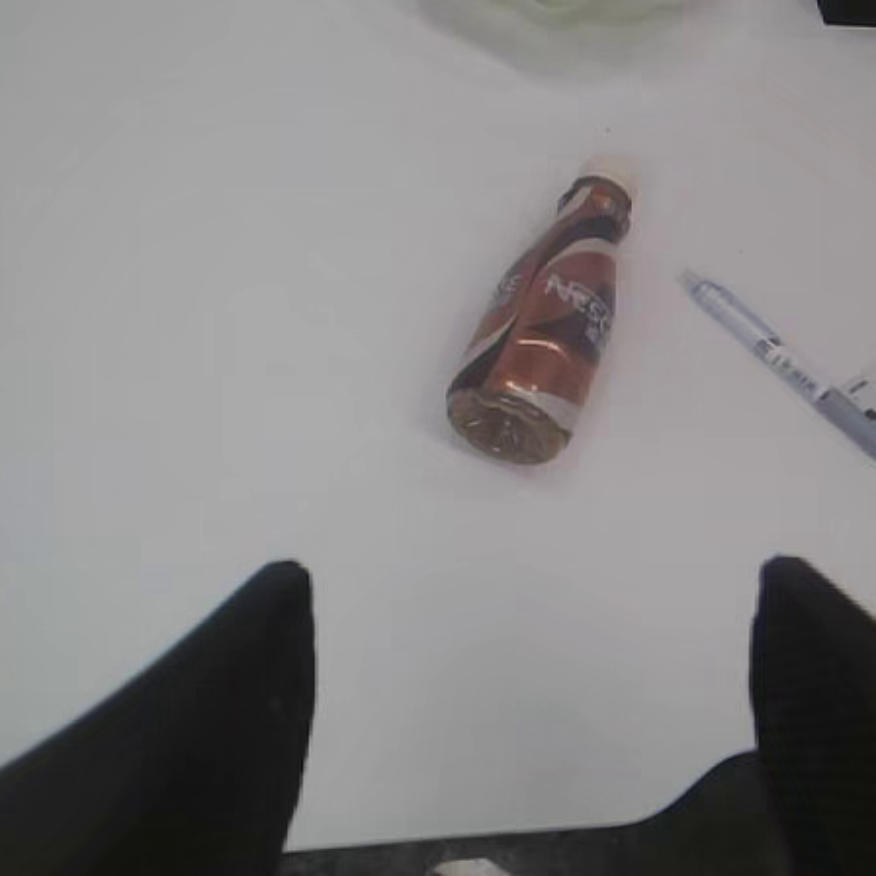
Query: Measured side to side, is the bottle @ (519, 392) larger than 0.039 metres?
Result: yes
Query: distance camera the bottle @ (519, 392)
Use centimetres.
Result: 39.8
